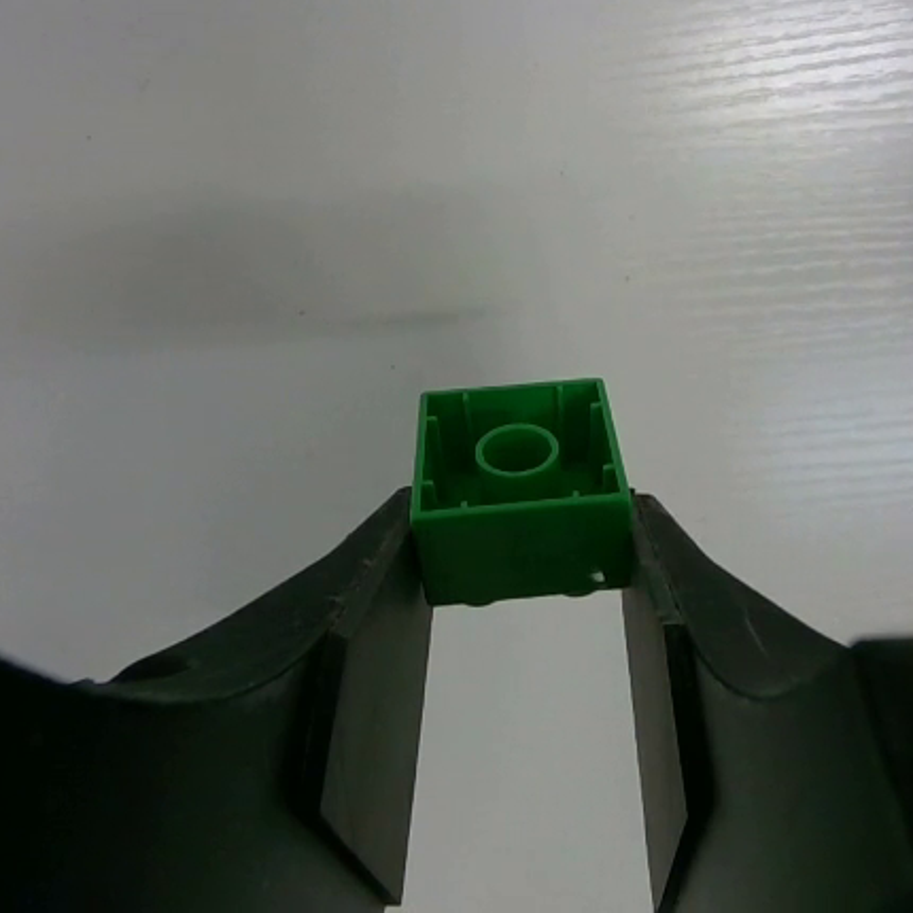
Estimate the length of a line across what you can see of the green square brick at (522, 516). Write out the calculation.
Physical size ≈ 3.7 cm
Endpoints: (511, 387), (529, 594)
Size in the image = √((529 − 511)² + (594 − 387)²) = 208 px
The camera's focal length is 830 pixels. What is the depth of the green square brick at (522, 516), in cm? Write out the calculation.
Depth = focal length × physical size / size in the image = 830 × 3.7 / 208 = 14.8 cm
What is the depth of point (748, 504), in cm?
21.3
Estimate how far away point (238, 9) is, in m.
0.169
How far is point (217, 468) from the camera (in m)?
0.209
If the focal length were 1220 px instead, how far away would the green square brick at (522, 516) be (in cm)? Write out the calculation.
Depth = focal length × physical size / size in the image = 1220 × 3.7 / 208 = 21.7 cm
